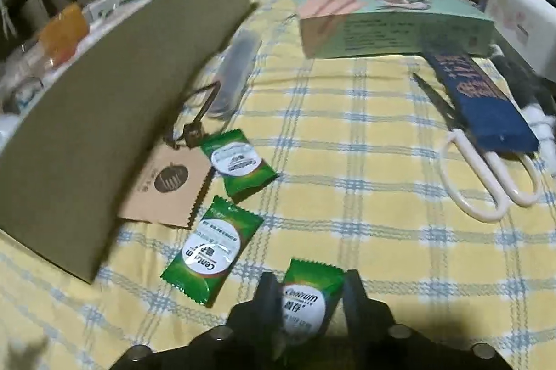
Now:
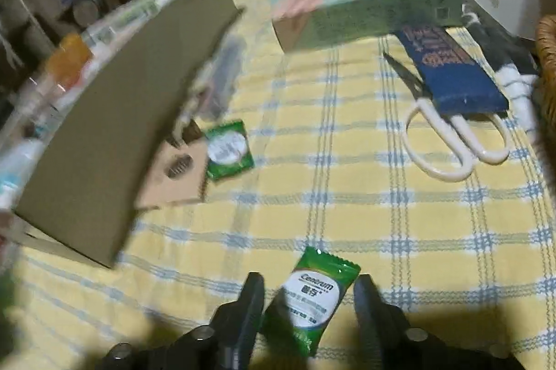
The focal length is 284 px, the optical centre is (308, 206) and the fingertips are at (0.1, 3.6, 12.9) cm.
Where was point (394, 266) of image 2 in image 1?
[433, 310]
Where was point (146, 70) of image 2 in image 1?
[149, 53]
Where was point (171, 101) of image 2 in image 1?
[173, 93]
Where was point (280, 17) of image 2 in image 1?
[308, 17]
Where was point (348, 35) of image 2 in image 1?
[376, 48]
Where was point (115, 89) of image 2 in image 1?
[111, 68]
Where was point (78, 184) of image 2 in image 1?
[56, 180]
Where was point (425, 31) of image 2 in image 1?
[454, 57]
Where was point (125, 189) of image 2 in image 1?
[111, 190]
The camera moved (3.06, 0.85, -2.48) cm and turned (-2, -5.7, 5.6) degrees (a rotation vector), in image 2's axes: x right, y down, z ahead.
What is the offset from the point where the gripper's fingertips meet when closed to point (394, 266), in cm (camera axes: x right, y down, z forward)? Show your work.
In image 1: (433, 310)
Lens distortion: too large to triangulate
Depth ≈ 13.7 cm
Right of the camera ≈ 4.4 cm
Down from the camera ≈ 3.0 cm
Offset = (right, down, depth) − fingertips = (4.4, 3.0, 13.7) − (0.1, 3.6, 12.9) = (4.3, -0.6, 0.8) cm
If I closed now, would that point be between the fingertips? maybe
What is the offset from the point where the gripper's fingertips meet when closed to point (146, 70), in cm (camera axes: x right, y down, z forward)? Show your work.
In image 1: (149, 53)
Lens distortion: too large to triangulate
Depth ≈ 19.8 cm
Right of the camera ≈ -14.2 cm
Down from the camera ≈ -11.9 cm
Offset = (right, down, depth) − fingertips = (-14.2, -11.9, 19.8) − (0.1, 3.6, 12.9) = (-14.3, -15.5, 6.9) cm
If I closed now, would that point be between the fingertips? no
